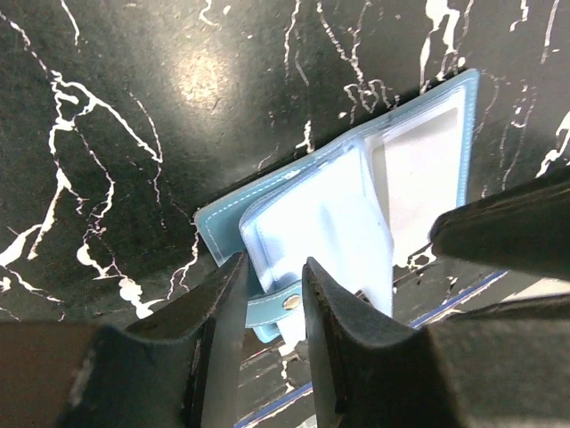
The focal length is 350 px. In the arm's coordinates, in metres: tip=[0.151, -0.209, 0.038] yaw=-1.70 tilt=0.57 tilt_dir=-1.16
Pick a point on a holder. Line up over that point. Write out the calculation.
Holder: pixel (356, 206)
Spot straight below the gripper: (267, 251)
Error right in the image ≈ 0.054 m
Error up in the image ≈ 0.004 m
Image right, in the arm's axes = (cos(yaw), sin(yaw)) = (cos(-1.70), sin(-1.70)) = (-0.129, -0.992)
Image up, in the arm's axes = (-sin(yaw), cos(yaw)) = (0.992, -0.129)
Move = error right × image right + error up × image up = 0.054 × (-0.129, -0.992) + 0.004 × (0.992, -0.129) = (-0.003, -0.054) m
Goal = tip + move = (0.151, -0.209) + (-0.003, -0.054) = (0.148, -0.263) m
Distance to move = √((-0.003)² + (-0.054)²) = 0.054 m
Already lined up (within 0.02 m)? 0.054 ≥ 0.02, so no
